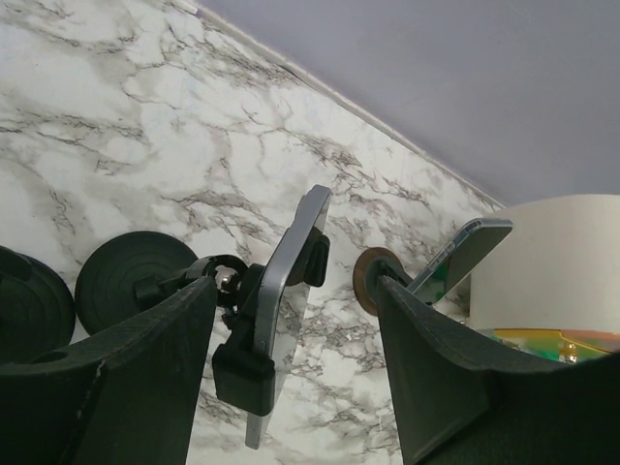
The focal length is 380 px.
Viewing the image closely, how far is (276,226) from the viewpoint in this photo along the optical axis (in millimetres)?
442

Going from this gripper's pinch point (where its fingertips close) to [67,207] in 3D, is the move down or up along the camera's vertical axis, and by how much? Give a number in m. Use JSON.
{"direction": "up", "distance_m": 0.045}

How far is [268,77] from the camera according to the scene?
1.543ft

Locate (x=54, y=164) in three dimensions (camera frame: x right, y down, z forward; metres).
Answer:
(-0.225, -0.064, 0.327)

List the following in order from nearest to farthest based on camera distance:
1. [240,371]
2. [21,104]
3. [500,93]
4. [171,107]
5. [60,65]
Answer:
[240,371] → [21,104] → [60,65] → [171,107] → [500,93]

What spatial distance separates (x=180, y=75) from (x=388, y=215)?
323 millimetres

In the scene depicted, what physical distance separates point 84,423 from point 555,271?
501 millimetres

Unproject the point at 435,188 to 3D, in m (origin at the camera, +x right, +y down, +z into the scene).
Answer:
(0.200, -0.080, 0.621)

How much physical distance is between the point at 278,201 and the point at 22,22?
285 millimetres

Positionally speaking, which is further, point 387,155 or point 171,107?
point 387,155

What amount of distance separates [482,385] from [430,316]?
0.147 feet

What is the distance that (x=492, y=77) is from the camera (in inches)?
17.94

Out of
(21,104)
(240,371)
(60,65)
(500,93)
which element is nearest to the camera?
(240,371)

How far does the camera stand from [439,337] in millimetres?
86

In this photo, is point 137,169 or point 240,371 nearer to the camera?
point 240,371

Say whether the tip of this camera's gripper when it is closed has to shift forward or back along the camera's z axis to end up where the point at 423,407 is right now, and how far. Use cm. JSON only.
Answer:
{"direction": "back", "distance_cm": 6.2}

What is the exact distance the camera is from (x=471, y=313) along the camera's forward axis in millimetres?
542

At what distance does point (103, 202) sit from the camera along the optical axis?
34.4 cm

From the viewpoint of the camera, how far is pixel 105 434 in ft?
0.229

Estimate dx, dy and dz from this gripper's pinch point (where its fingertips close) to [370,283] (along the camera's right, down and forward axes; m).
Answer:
(0.081, 0.041, 0.346)

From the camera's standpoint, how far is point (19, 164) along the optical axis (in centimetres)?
31.3

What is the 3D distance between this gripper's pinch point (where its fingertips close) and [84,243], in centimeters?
26.6

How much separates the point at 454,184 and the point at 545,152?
0.465ft

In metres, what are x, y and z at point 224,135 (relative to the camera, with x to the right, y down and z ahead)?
(-0.099, -0.114, 0.423)

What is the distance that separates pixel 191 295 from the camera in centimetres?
12.2

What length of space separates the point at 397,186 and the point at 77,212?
16.32 inches
